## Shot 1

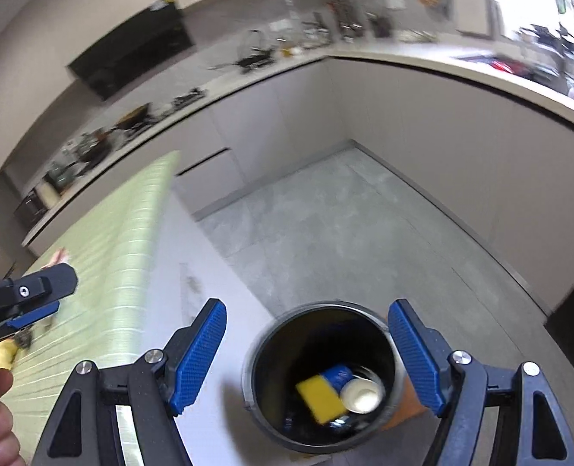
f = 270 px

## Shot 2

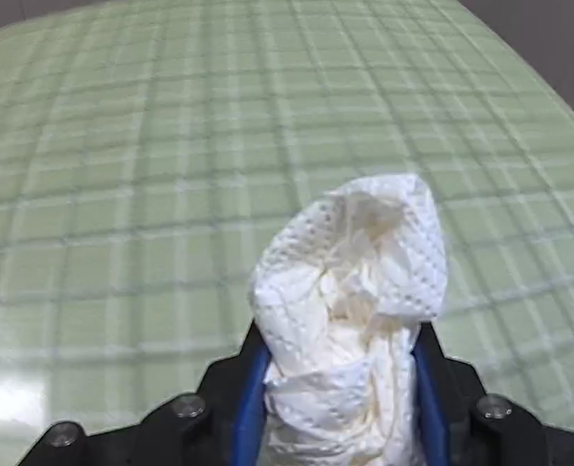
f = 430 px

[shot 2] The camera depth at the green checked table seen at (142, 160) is 0.28 m.
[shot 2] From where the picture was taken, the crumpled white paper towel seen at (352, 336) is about 0.11 m away.
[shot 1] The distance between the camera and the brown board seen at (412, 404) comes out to 0.44 m.
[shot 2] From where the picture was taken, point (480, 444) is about 0.07 m away.
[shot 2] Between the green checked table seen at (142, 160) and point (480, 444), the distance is 0.27 m.
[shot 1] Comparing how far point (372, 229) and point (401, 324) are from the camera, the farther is point (372, 229).
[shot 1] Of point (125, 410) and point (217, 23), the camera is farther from point (217, 23).
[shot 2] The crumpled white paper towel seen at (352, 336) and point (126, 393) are 0.14 m apart.
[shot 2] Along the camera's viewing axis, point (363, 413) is 0.09 m out.
